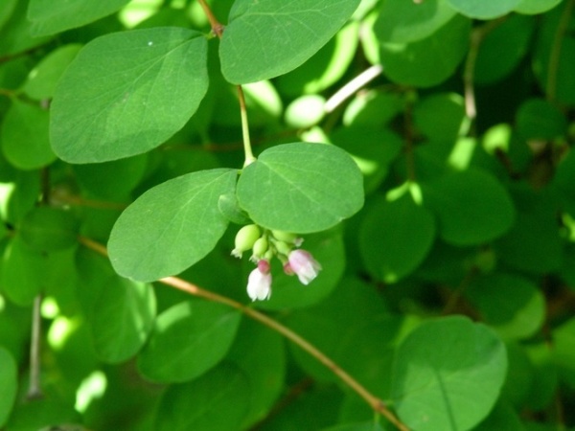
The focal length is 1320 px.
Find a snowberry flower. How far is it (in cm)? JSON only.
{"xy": [260, 282], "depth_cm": 21.4}
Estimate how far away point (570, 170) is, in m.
0.302
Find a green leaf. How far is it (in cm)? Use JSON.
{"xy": [128, 94], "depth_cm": 21.5}
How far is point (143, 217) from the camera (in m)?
0.206
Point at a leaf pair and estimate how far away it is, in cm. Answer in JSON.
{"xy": [256, 191], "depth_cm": 20.0}
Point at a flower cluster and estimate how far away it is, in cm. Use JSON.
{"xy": [265, 255], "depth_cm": 21.4}
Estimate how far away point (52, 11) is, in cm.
22.9
